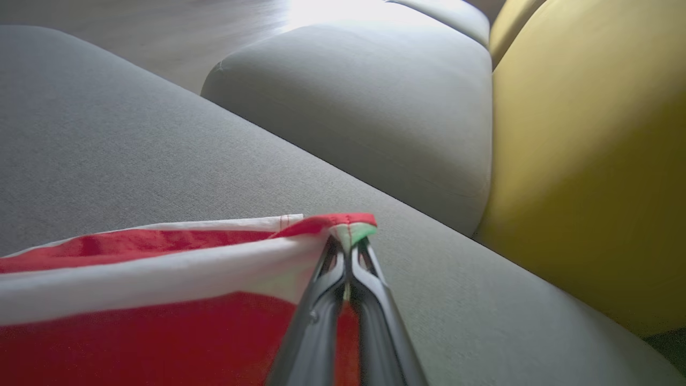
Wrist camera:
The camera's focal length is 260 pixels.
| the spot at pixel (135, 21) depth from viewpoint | 1.414 m |
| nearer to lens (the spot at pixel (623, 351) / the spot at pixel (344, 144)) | The spot at pixel (623, 351) |
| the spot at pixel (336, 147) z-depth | 0.419 m |
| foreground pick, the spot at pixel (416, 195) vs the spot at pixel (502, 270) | The spot at pixel (502, 270) |
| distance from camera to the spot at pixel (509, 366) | 0.192 m |
